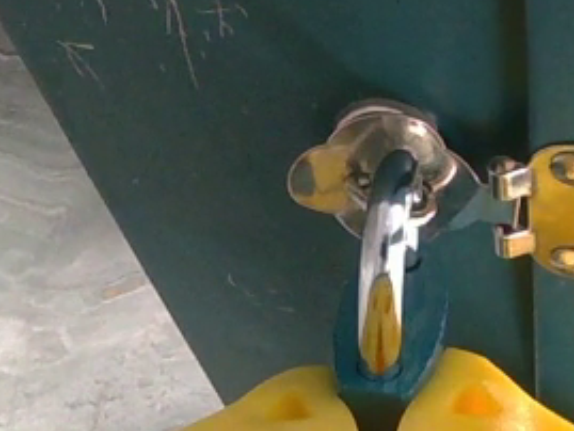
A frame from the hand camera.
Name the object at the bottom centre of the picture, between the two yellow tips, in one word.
Padlock
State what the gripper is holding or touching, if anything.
The body of a padlock
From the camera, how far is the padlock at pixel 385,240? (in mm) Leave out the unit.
82
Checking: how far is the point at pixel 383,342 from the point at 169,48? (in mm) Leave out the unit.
40
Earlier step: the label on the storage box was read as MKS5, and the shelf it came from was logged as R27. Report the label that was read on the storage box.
The label on the storage box was read as MKS5.
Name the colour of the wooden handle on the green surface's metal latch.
There's no wooden handle; the latch is all metal.
